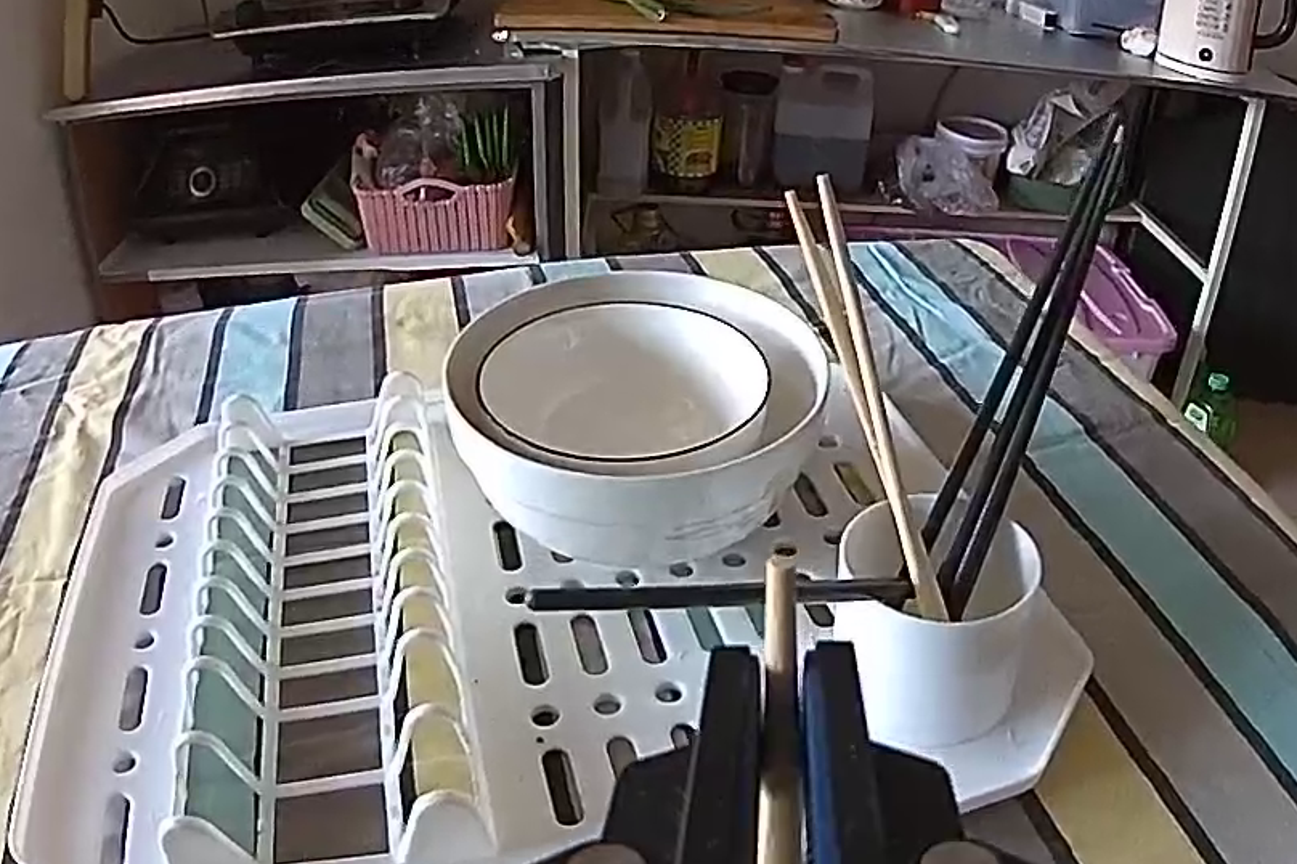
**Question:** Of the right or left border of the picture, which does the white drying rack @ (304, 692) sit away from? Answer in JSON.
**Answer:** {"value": "right"}

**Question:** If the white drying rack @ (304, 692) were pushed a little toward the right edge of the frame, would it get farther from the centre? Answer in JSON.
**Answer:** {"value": "no"}

